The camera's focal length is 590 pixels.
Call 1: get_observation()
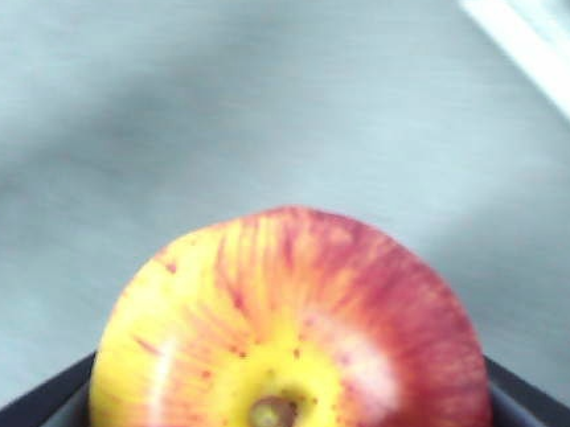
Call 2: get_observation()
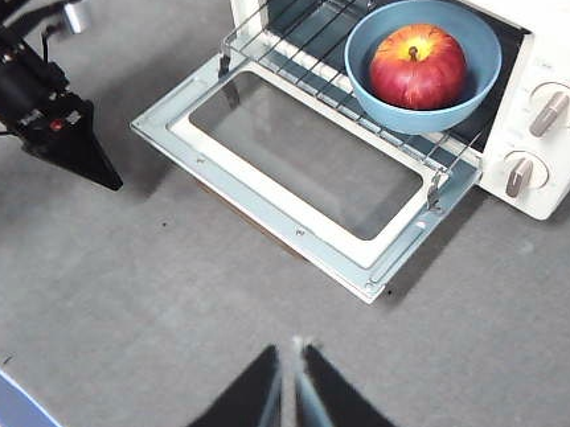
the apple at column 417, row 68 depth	45 centimeters
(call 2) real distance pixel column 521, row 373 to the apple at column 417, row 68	25 centimeters
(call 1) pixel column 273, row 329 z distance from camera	9 centimeters
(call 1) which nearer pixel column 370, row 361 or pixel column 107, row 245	pixel column 370, row 361
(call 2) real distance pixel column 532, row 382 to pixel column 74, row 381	37 centimeters
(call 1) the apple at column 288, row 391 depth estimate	9 centimeters
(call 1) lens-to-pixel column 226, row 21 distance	38 centimeters
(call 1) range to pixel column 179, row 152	36 centimeters
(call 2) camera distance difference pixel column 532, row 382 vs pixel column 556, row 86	6 centimeters
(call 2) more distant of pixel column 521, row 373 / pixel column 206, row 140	pixel column 206, row 140
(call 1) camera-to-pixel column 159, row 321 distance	9 centimeters
